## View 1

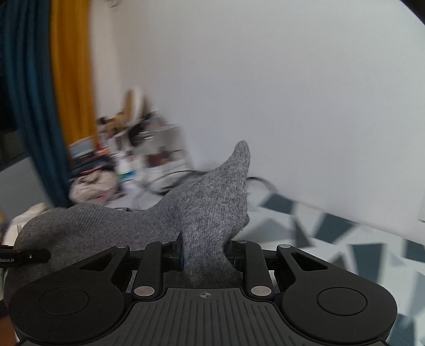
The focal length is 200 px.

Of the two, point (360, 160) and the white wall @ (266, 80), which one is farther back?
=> The white wall @ (266, 80).
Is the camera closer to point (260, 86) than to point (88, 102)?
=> Yes.
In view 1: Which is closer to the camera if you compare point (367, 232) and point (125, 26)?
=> Point (367, 232).
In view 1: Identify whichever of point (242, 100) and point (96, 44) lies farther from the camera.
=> Point (96, 44).
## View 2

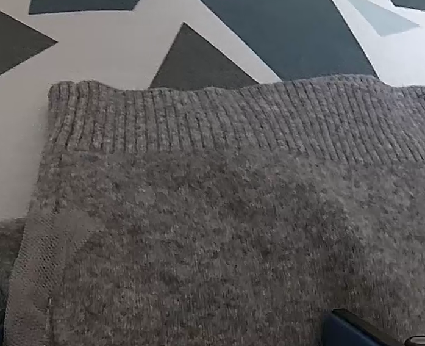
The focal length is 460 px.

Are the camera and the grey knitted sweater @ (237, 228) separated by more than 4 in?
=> Yes.
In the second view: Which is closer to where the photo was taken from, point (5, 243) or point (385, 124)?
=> Point (5, 243).
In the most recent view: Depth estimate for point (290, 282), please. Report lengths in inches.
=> 6.0 in.
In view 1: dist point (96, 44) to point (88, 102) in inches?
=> 19.4 in.
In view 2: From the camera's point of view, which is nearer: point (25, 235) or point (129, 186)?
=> Point (25, 235).
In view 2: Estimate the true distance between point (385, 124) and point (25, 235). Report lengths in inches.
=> 6.5 in.
